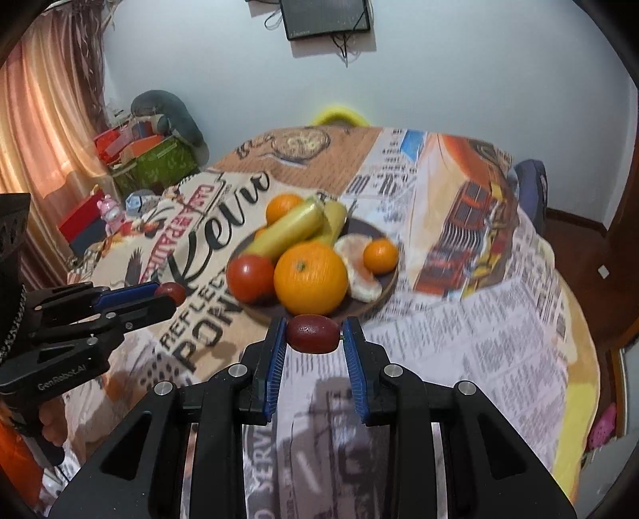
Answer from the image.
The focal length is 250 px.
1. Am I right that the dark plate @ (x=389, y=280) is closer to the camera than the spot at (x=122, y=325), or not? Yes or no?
No
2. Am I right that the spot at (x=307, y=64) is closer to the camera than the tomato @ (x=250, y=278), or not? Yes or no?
No
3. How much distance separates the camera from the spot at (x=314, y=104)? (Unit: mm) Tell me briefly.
The spot at (x=314, y=104) appears at a camera distance of 1093 mm.
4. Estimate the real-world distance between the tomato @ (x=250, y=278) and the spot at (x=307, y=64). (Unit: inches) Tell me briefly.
The actual distance between the tomato @ (x=250, y=278) and the spot at (x=307, y=64) is close to 48.6 in.
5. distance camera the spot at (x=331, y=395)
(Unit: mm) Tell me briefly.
The range from the camera to the spot at (x=331, y=395) is 182 mm.
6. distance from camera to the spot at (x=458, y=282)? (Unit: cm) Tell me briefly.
The camera is separated from the spot at (x=458, y=282) by 23.1 cm.
